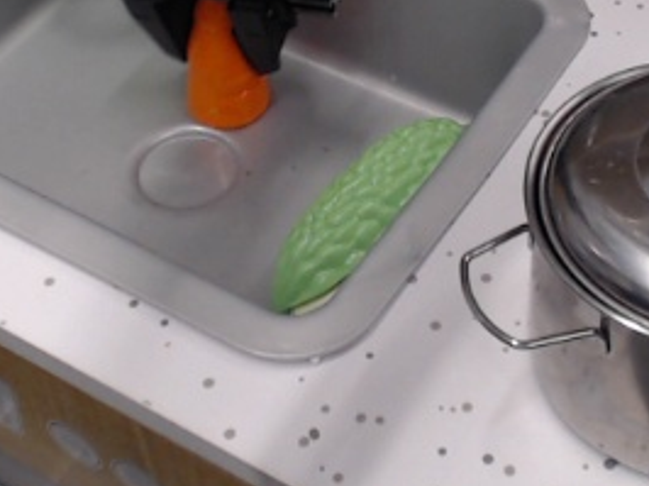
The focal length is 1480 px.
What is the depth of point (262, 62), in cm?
55.4
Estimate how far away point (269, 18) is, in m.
0.531
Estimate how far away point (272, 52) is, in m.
0.547
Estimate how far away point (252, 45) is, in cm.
54.4
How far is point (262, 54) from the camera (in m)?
0.549
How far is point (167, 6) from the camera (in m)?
0.554
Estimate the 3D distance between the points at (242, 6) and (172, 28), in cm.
4.9
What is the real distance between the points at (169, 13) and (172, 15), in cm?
0.3
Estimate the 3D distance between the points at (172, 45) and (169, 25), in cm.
0.9
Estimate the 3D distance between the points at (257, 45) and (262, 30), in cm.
1.2
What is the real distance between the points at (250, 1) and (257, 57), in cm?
3.4
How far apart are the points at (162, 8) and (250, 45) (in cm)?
3.7
